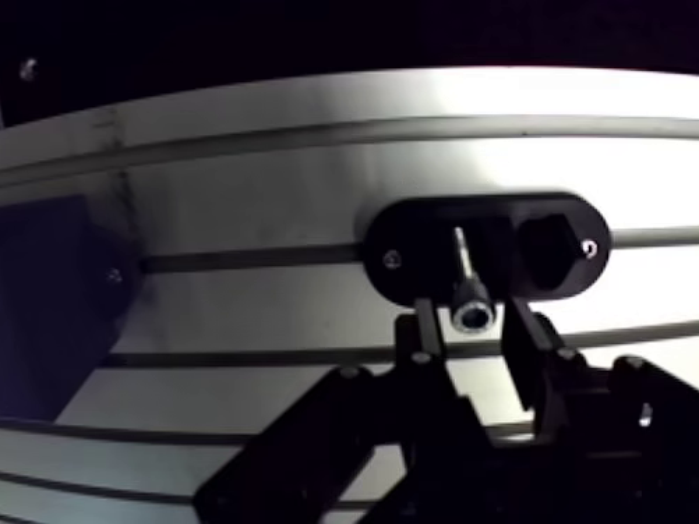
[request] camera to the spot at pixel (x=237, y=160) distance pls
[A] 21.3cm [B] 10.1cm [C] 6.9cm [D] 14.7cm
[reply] A
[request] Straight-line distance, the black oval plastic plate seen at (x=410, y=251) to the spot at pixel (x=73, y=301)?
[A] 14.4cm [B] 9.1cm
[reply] A
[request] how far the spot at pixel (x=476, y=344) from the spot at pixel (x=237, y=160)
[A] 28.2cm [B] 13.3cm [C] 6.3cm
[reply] B
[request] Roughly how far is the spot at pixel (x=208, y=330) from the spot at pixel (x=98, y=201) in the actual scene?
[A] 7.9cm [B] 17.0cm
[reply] A
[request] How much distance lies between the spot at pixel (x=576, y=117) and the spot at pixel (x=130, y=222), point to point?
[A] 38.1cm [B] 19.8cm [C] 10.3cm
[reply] B
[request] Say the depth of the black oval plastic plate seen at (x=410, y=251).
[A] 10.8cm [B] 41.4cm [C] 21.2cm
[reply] C
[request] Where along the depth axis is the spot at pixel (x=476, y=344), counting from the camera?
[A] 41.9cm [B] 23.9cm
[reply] B
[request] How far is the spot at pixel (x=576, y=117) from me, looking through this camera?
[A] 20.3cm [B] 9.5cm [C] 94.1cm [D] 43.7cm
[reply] A
